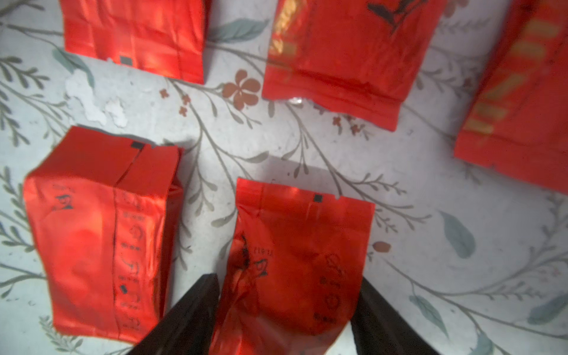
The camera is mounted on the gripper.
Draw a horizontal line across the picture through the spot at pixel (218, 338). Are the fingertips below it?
no
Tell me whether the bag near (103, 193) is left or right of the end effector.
left
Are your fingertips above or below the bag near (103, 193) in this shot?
below
